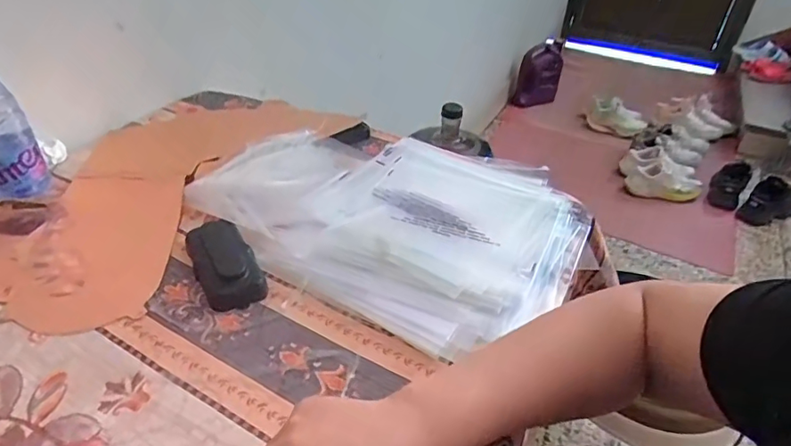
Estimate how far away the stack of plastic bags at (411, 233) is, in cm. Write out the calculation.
Edges: (186, 197), (572, 280)
True size ≈ 43.0 cm
Size in pixels = √((572 - 186)² + (280 - 197)²) = 395 px
Focal length ≈ 520 px
Distance = focal length · true size / size in pixels = 520 · 43.0 / 395 = 56.6 cm
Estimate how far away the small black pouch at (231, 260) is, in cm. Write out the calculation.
Edges: (203, 223), (245, 308)
True size ≈ 8.7 cm
Size in pixels = √((245 - 203)² + (308 - 223)²) = 95 px
Distance = focal length · true size / size in pixels = 520 · 8.7 / 95 = 47.6 cm
